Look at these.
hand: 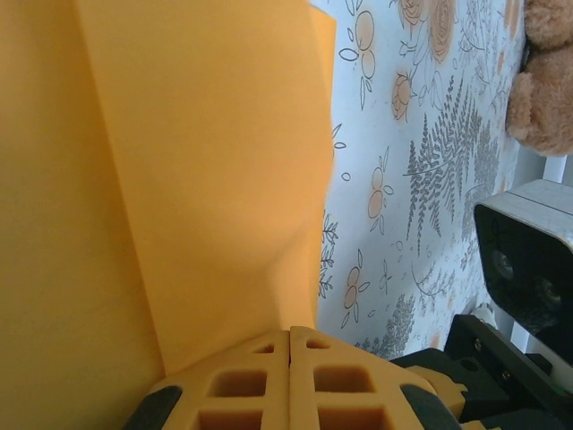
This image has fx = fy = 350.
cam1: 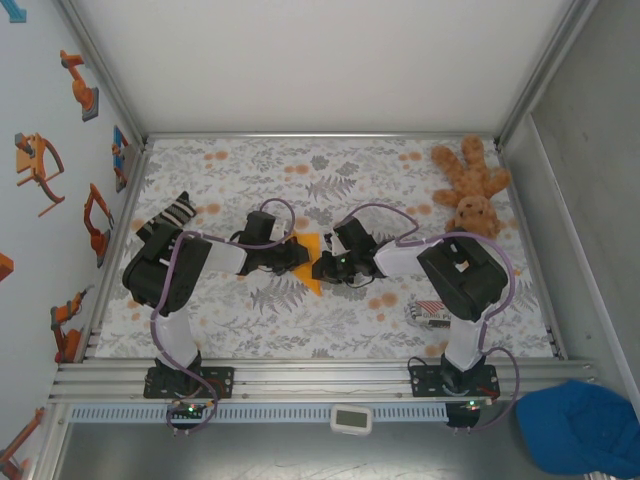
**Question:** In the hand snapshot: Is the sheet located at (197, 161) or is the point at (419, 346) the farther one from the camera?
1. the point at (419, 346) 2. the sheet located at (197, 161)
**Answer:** 1

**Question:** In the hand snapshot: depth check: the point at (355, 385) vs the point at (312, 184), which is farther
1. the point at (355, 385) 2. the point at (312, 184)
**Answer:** 2

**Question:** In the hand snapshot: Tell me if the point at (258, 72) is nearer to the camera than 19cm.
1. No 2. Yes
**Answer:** 2

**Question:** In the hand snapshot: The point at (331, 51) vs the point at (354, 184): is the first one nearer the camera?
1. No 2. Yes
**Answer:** 2

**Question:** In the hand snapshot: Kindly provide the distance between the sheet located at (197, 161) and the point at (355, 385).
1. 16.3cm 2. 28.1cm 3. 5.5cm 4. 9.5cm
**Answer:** 3

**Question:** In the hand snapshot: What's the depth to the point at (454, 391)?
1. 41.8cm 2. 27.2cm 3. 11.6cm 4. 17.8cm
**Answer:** 3

